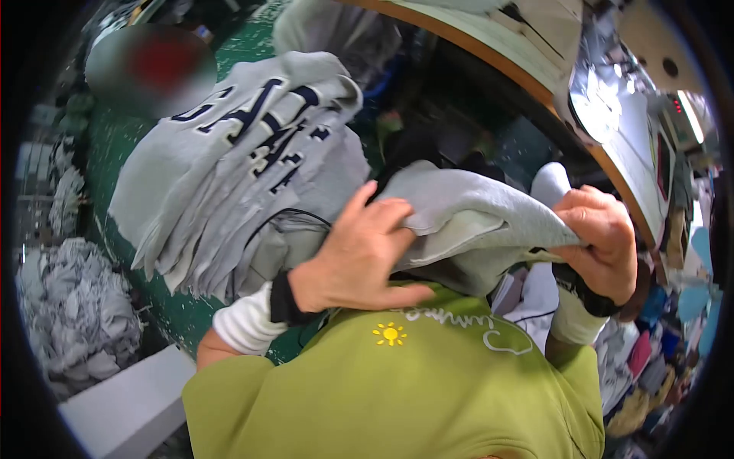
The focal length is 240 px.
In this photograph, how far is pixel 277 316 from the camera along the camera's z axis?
0.694ft

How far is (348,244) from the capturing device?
0.222 m

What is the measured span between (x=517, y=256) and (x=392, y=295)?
0.115 m

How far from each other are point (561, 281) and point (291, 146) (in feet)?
1.258

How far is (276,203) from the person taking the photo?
384mm

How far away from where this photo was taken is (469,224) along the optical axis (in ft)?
0.570

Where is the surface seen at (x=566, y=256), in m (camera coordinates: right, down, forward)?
(0.141, 0.018, 0.124)

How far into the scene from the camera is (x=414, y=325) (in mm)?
197

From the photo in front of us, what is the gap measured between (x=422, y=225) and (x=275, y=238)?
0.296 metres

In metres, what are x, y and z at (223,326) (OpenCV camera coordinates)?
(-0.170, 0.111, 0.218)

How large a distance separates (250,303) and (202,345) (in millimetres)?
93

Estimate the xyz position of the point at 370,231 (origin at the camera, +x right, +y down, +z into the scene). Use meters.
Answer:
(0.001, 0.000, 0.222)

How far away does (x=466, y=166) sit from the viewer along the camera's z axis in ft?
2.938

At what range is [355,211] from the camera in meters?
0.245

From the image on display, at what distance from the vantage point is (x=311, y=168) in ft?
1.362

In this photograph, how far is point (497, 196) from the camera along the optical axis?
15.8cm
